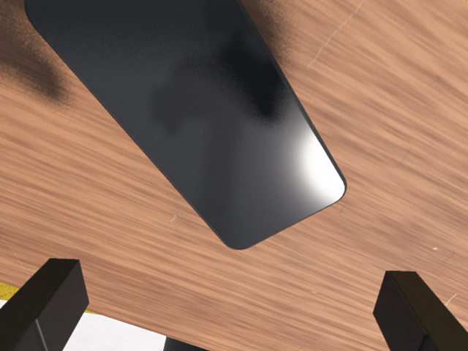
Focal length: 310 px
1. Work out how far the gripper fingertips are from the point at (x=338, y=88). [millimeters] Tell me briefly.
Close to 98 mm.
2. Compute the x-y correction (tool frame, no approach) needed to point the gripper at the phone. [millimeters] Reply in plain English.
15 mm to the left and 34 mm up to line up with the phone.
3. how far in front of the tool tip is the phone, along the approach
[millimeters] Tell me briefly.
Around 69 mm to go.
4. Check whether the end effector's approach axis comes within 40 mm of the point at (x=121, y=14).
No
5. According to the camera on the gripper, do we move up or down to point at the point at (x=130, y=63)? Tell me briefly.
Should be up.
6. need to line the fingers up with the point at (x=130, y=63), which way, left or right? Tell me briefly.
Left.
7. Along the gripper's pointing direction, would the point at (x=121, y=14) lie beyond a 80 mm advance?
No
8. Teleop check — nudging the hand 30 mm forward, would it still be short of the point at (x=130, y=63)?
Yes
